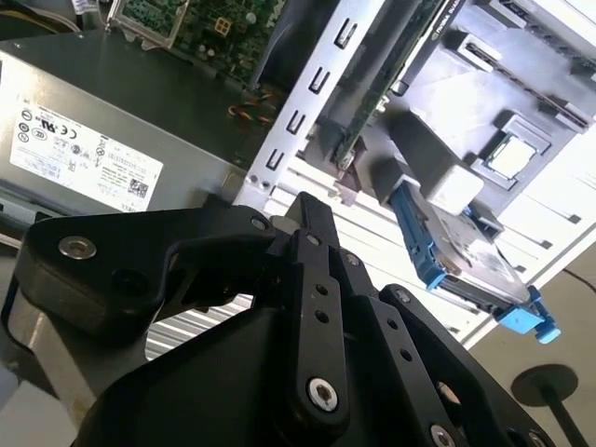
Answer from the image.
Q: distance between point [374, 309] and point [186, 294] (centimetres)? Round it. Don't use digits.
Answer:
five centimetres
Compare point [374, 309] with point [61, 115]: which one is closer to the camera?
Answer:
point [374, 309]
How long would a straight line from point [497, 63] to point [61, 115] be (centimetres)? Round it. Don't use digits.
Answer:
thirty-two centimetres
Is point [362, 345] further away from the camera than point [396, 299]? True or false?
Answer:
false
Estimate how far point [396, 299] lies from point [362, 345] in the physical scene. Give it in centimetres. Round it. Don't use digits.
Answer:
three centimetres
